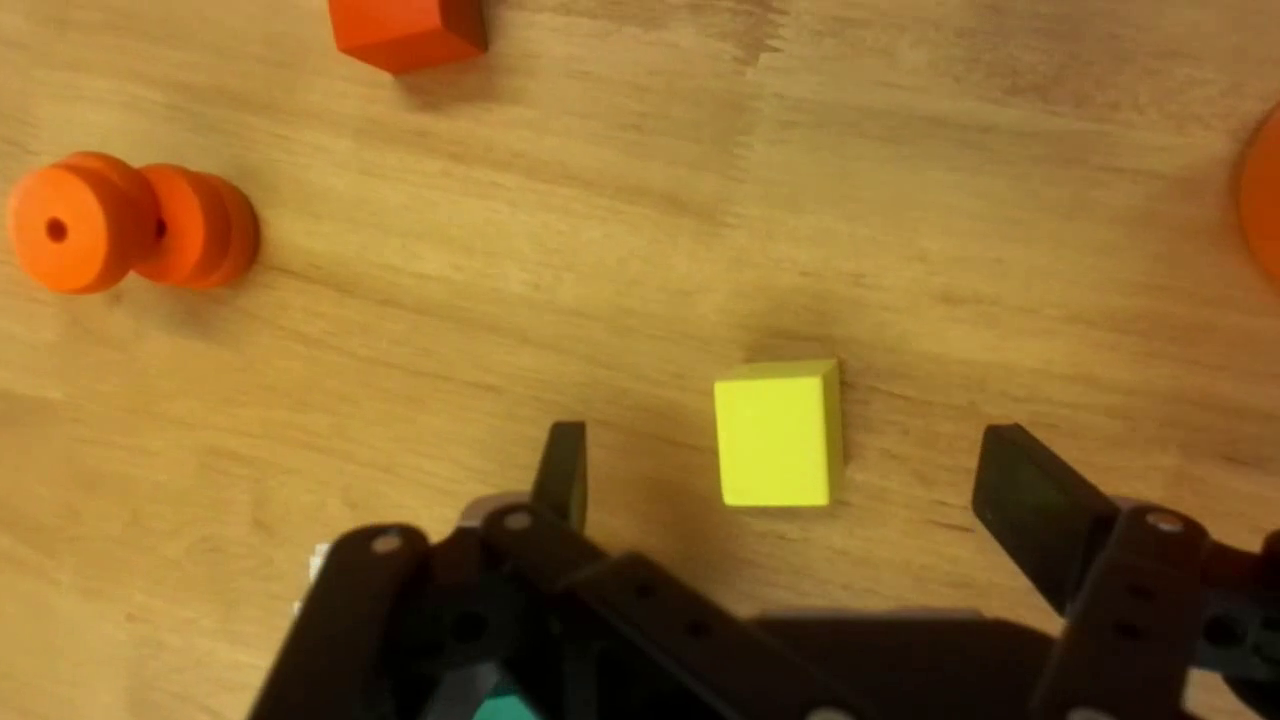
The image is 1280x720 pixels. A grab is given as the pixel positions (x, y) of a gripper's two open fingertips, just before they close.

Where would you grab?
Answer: [[686, 421], [869, 422]]

